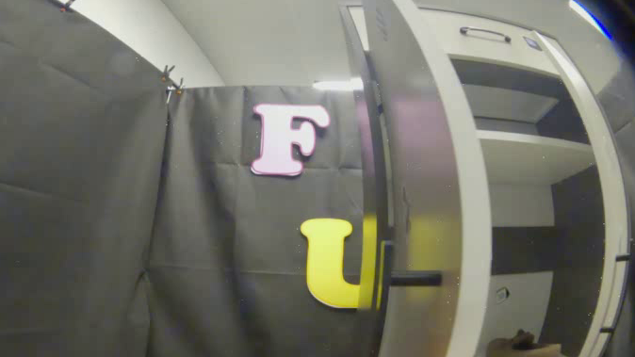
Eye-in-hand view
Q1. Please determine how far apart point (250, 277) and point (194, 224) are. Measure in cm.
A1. 29.6

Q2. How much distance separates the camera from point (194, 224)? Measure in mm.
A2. 992

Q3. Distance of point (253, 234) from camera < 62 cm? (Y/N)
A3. N.

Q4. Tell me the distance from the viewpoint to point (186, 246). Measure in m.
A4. 0.963

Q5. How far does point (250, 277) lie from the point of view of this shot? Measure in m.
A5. 0.945

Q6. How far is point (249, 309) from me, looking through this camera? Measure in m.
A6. 0.907

